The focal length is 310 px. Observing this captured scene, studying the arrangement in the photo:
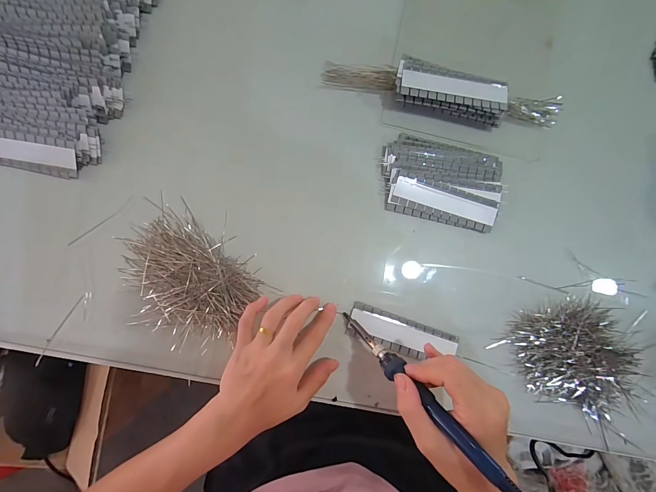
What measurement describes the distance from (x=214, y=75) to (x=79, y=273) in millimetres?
281

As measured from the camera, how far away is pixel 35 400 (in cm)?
56.4

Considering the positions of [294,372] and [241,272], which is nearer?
[294,372]

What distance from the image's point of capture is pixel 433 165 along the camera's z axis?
376 millimetres

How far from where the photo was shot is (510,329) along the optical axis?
0.371 metres

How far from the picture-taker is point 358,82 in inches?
15.11

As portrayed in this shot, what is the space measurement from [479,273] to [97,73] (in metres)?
0.493

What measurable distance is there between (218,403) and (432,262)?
0.923 feet

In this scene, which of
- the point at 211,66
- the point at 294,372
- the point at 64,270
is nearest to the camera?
the point at 294,372

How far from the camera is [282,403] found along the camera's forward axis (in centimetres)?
32.1

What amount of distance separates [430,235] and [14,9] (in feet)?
1.776

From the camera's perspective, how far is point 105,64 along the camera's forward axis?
35.6cm

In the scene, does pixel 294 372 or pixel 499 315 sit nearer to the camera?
pixel 294 372

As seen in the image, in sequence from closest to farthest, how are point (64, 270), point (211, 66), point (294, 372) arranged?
point (294, 372), point (64, 270), point (211, 66)

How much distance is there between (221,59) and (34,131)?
22.2cm

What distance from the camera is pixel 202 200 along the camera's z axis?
365 millimetres

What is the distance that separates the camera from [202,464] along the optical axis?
299mm

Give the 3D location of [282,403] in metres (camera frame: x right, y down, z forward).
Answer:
(-0.047, 0.161, 0.321)

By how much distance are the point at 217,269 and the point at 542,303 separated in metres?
0.385

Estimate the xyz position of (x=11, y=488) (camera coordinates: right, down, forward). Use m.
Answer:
(-1.364, 1.048, 1.348)

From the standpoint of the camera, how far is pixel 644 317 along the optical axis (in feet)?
1.234

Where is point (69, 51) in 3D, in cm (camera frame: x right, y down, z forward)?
(-28.9, -21.7, 34.9)
